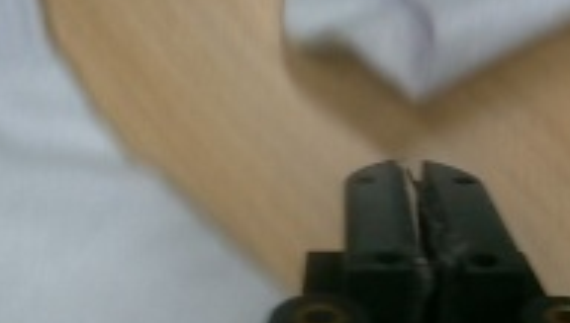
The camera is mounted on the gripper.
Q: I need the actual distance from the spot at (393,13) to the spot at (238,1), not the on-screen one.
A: ~43 mm
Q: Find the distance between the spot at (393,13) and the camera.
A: ~156 mm
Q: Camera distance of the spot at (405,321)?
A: ~76 mm
